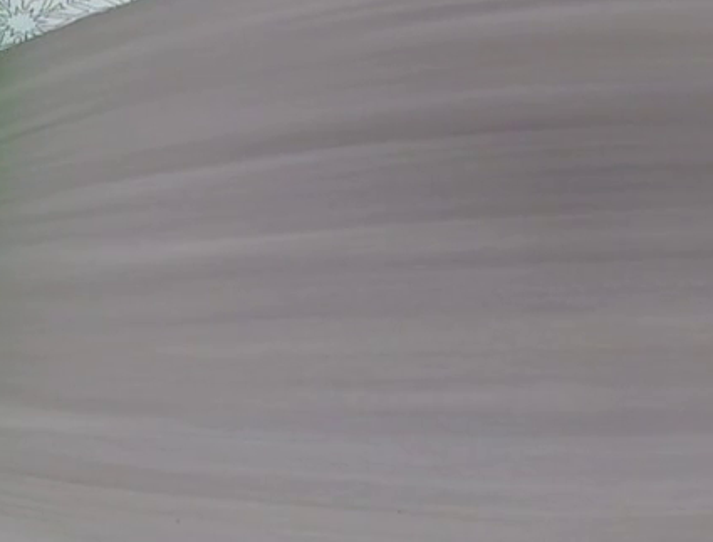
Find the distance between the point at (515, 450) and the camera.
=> 0.325 m or so.
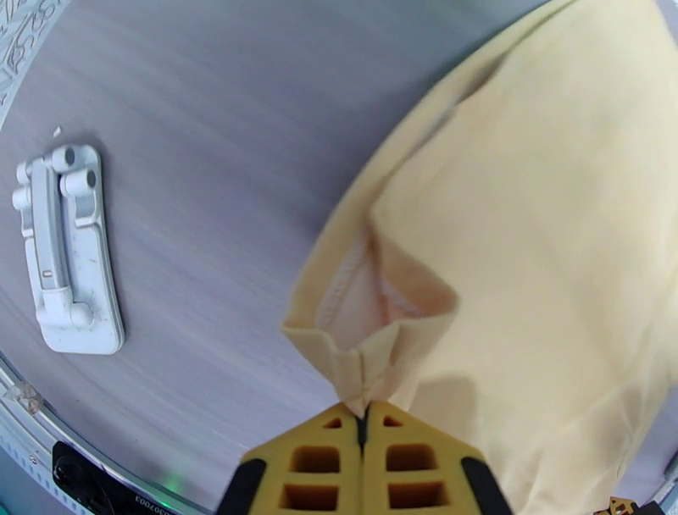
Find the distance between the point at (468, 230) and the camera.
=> 0.172 m or so.
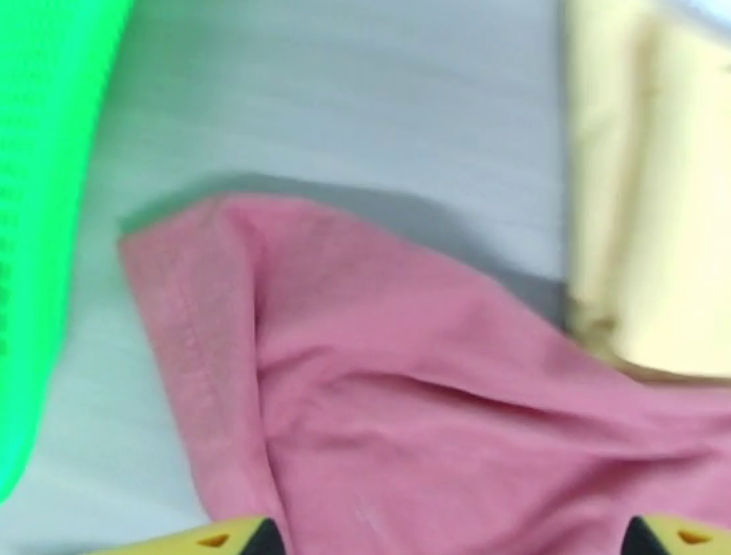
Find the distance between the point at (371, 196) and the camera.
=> 0.249 m or so.
